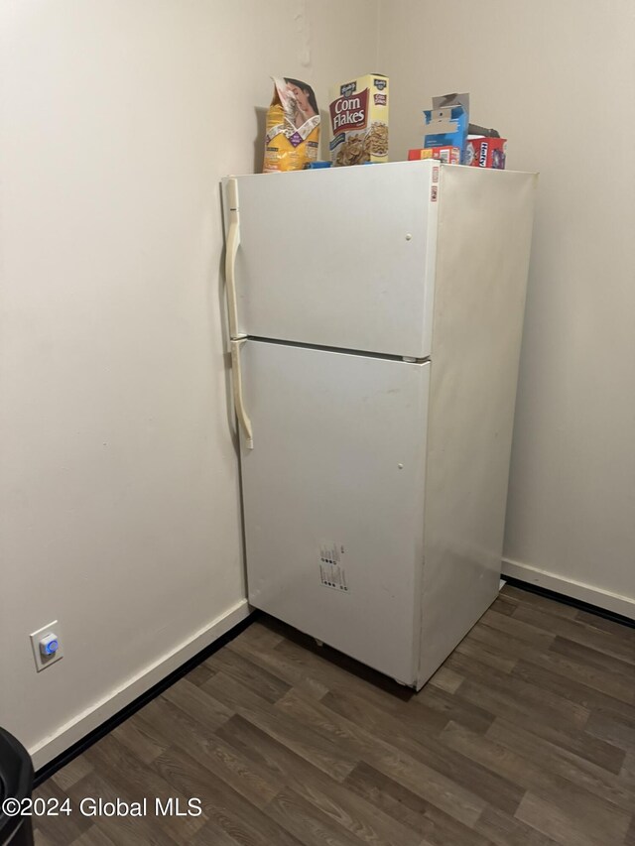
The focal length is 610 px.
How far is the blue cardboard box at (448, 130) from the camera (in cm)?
165.2
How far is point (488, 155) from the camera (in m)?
1.71
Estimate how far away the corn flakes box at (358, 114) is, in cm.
166.7
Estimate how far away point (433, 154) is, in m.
1.57
